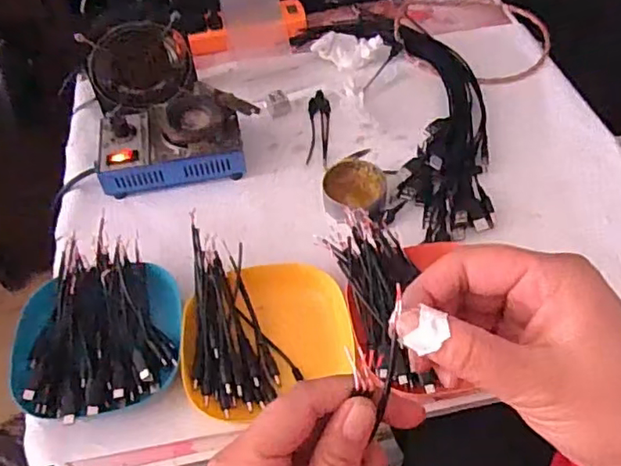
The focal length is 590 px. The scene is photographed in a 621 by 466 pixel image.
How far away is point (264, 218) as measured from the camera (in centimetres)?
59.9

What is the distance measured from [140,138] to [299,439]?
462 mm

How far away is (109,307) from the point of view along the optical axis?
514 millimetres

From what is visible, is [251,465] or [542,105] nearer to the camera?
[251,465]

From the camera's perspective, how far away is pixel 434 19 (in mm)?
804

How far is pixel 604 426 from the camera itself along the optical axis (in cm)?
21.8

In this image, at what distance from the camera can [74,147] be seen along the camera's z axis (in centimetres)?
69.4

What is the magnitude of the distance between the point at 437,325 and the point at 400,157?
1.392ft

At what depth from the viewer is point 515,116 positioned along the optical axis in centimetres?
66.9

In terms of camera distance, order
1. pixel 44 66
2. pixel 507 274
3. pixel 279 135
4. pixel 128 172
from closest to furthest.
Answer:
pixel 507 274, pixel 128 172, pixel 279 135, pixel 44 66

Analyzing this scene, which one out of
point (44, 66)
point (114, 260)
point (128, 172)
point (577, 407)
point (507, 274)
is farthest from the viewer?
point (44, 66)

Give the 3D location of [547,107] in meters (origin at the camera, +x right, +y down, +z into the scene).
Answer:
(0.273, -0.145, 0.679)

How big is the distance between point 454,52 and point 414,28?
81mm

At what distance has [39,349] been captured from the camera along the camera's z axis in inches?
19.43

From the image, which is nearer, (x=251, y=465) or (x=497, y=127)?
(x=251, y=465)

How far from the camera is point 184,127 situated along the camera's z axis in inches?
24.14

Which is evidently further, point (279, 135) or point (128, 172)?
point (279, 135)

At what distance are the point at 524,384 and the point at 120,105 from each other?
60.0 centimetres

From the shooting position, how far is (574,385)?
0.728 feet

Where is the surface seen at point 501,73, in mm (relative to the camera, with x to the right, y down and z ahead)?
(231, -193, 712)

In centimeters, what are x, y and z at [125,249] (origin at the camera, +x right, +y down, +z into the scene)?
(-17.0, 1.5, 53.9)

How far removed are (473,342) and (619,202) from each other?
0.435 meters

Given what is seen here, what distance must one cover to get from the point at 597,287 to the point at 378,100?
19.56 inches
